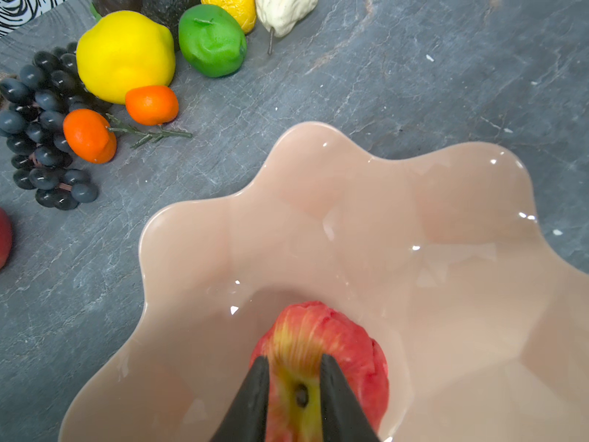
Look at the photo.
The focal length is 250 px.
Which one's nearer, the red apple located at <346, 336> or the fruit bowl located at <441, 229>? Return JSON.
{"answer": "red apple"}

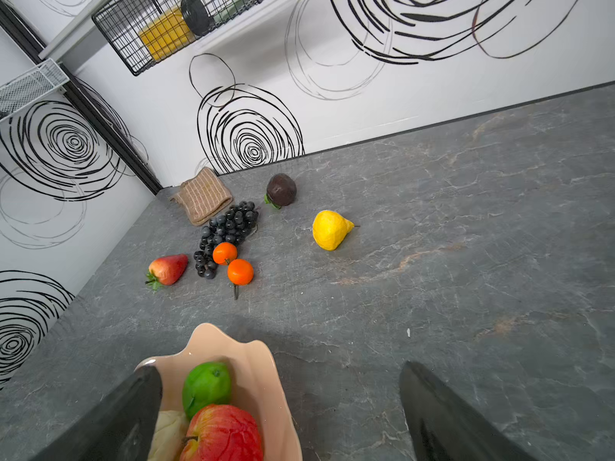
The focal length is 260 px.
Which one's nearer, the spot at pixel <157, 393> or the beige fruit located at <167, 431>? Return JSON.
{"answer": "spot at pixel <157, 393>"}

